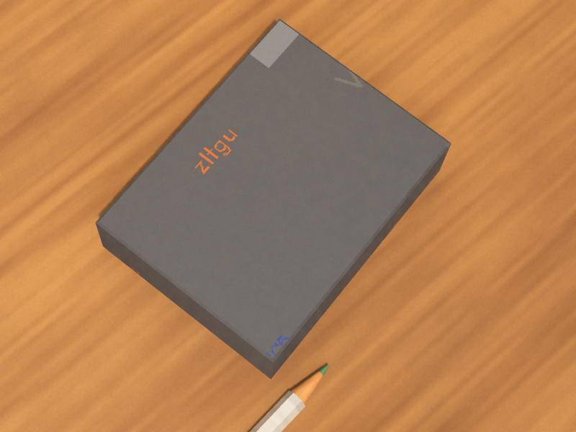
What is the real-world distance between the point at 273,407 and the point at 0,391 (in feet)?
0.279

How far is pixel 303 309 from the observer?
1.223 ft

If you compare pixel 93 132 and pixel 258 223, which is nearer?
pixel 258 223

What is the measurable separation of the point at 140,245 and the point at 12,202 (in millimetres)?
56

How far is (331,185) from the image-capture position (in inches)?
15.21

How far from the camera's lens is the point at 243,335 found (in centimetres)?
37.0

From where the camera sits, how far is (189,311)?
0.391 metres

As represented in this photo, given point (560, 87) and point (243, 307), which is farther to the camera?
point (560, 87)

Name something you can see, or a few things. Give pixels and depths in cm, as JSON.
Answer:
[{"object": "box", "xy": [273, 196], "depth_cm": 38.4}]

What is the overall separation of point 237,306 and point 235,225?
26 millimetres

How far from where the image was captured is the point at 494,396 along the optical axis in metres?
0.393

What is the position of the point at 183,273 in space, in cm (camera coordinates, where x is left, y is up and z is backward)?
(3.2, -1.7, -37.5)

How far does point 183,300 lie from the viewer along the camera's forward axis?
1.259 feet

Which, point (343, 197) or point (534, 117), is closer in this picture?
point (343, 197)

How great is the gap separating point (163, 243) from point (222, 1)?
0.102 meters

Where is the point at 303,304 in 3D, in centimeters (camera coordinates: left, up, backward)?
(-0.5, -2.7, -37.3)

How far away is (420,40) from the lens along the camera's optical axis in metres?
0.433

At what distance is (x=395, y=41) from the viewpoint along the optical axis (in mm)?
432
